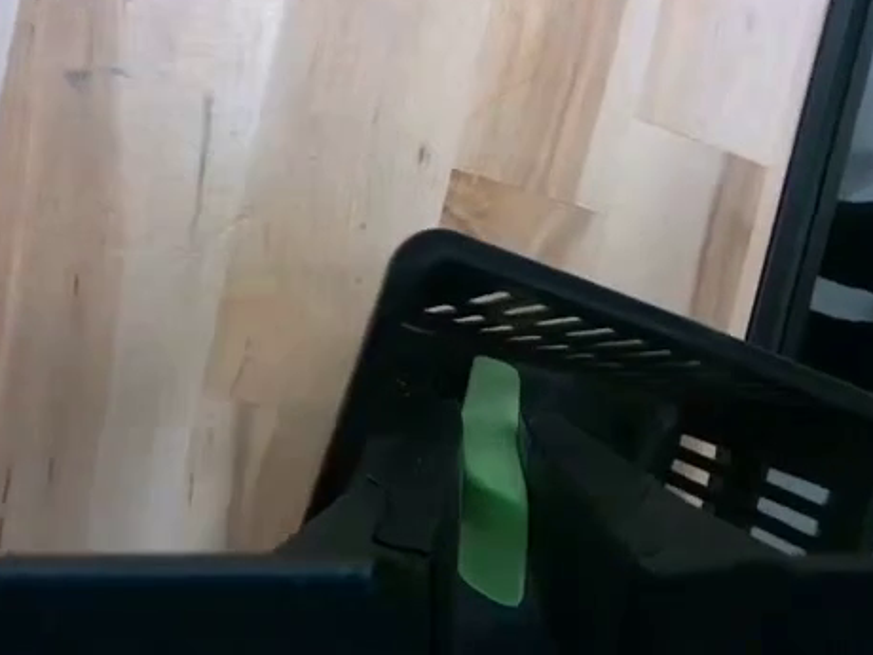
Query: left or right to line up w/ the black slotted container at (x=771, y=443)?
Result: Right.
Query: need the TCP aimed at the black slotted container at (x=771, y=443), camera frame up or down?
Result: Down.
